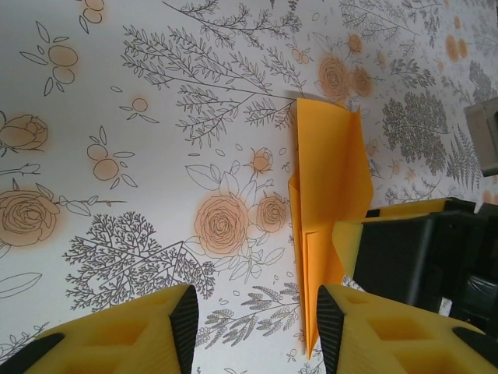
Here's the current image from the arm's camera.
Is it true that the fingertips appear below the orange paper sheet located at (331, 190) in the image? yes
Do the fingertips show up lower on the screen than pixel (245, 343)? no
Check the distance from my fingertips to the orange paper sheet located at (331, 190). around 17.7 cm
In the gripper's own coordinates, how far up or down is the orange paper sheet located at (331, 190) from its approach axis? down: 4.2 cm
